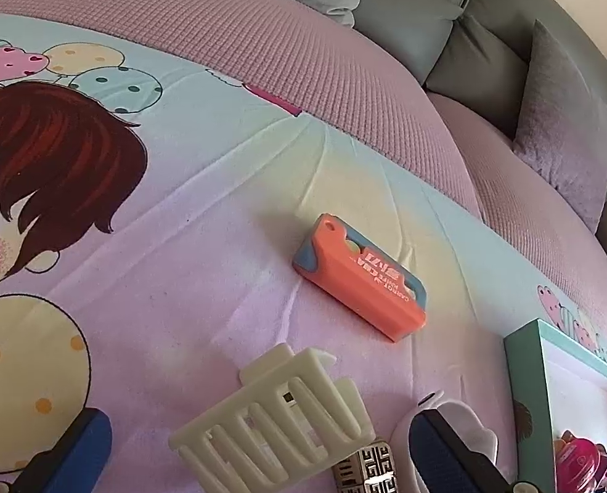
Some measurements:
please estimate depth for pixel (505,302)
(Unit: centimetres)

Around 27.1 centimetres.

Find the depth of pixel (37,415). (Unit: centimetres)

Around 8.7 centimetres.

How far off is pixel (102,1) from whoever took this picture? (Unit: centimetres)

Around 29.5 centimetres.

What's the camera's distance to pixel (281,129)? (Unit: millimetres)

Around 249 millimetres.

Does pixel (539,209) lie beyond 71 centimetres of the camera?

No.

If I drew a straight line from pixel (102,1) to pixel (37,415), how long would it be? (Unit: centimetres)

Around 39.6 centimetres.

